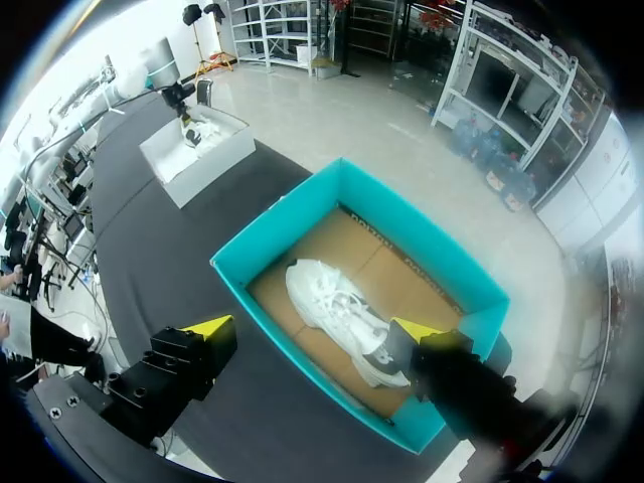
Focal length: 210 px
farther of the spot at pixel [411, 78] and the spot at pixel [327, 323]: the spot at pixel [411, 78]
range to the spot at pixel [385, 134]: 1.8 m
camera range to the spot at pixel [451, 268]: 0.3 m
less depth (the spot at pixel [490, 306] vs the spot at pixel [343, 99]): the spot at pixel [490, 306]
